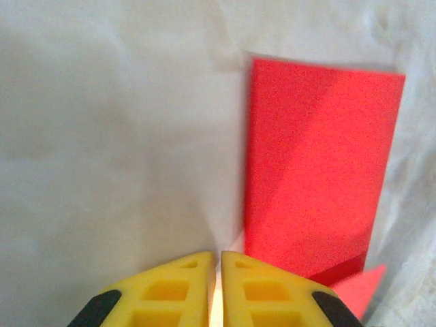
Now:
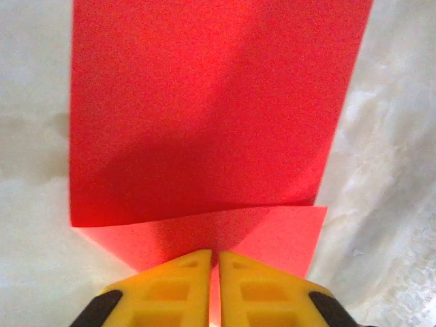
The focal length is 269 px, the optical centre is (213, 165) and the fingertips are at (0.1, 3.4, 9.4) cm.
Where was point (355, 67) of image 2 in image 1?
[391, 145]
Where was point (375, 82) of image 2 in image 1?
[405, 145]
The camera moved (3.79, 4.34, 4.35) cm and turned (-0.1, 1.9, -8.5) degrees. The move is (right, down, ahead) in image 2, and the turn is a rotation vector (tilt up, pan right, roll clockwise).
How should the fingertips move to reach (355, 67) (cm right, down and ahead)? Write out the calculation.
Match in image 1: (391, 145)
Lens distortion: small
Without the rotation = (391, 145) rotated by (0.1, -1.9, 8.5) degrees = (379, 170)
Parallax in y = 170 - 67 = 103 px
Pixels from centre = 170 - 165 = 5 px
Depth = (focal length × move down - pixels from centre × move ahead) / parallax = (269 × 4.34 - 5 × 4.35) / 103 = (1167.46 - 21.75) / 103 = 1145.71 / 103 = 11.1 cm
Right of the camera = (x - centre x) × depth / focal length = (355 - 213) × 11.1 / 269 = 5.9 cm
Down from the camera = (y - centre y) × depth / focal length = (67 - 165) × 11.1 / 269 = -4.0 cm
From the fingertips = (right, down, depth) - fingertips = (5.9, -4.0, 11.1) - (0.1, 3.4, 9.4) = (5.8, -7.4, 1.7) cm
Would closing now pinch that exact spot? no
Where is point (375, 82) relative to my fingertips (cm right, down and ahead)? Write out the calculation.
Match in image 1: (405, 145)
Lens distortion: small
Without the rotation = (405, 145) rotated by (0.1, -1.9, 8.5) degrees = (393, 172)
Parallax in y = 172 - 82 = 90 px
Pixels from centre = 172 - 165 = 7 px
Depth = (focal length × move down - pixels from centre × move ahead) / parallax = (269 × 4.34 - 7 × 4.35) / 90 = (1167.46 - 30.45) / 90 = 1137.01 / 90 = 12.6 cm
Right of the camera = (x - centre x) × depth / focal length = (375 - 213) × 12.6 / 269 = 7.6 cm
Down from the camera = (y - centre y) × depth / focal length = (82 - 165) × 12.6 / 269 = -3.9 cm
From the fingertips = (right, down, depth) - fingertips = (7.6, -3.9, 12.6) - (0.1, 3.4, 9.4) = (7.5, -7.3, 3.2) cm
Would closing now pinch that exact spot? no
